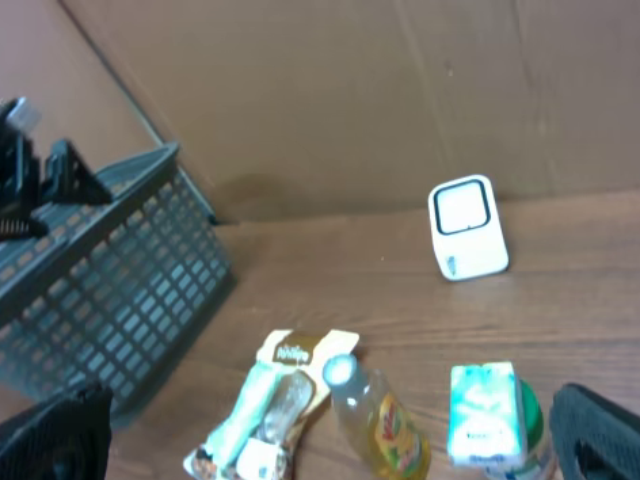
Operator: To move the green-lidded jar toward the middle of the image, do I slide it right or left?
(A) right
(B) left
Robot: B
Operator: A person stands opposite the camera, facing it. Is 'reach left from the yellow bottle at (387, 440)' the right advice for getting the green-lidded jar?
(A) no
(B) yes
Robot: B
